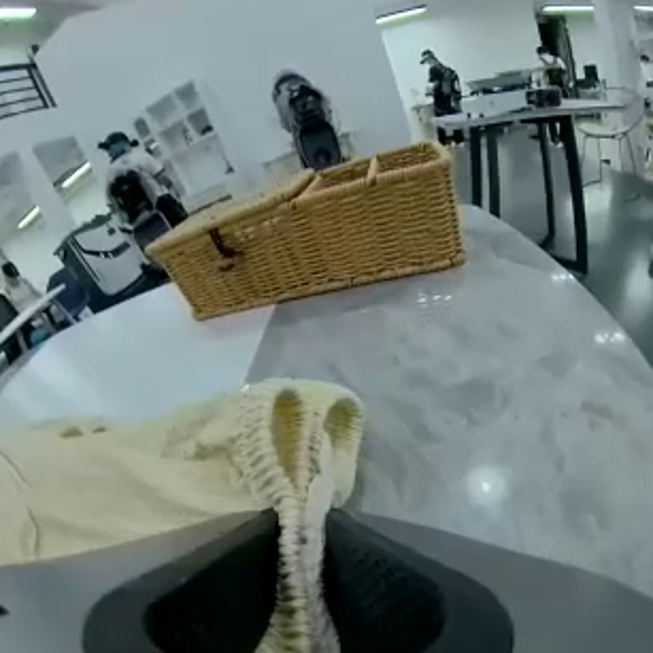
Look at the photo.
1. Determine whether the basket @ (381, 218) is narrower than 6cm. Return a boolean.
False
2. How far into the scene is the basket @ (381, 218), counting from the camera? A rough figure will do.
Approx. 25cm
